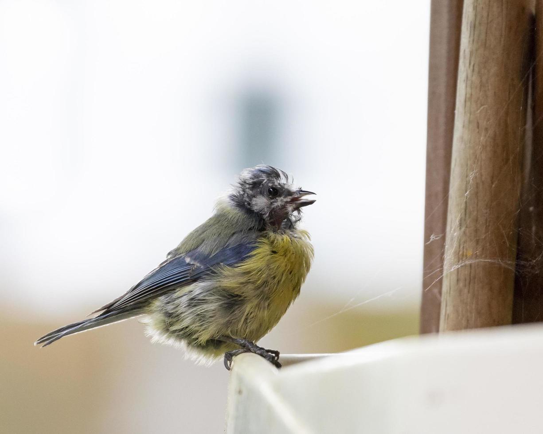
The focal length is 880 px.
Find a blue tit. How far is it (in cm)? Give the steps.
Location: (224, 275)
Edge pixels: (43, 345), (313, 202)
Size in the image = sqrt((313 - 43)^2 + (345 - 202)^2) = 306 px
Real size ≈ 11.2 cm
Distance = focal length * real size / size in the image = 880 * 11.2 / 306 = 32.2 cm
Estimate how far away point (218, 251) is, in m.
0.325
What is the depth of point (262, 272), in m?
0.312
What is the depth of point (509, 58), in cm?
24.4
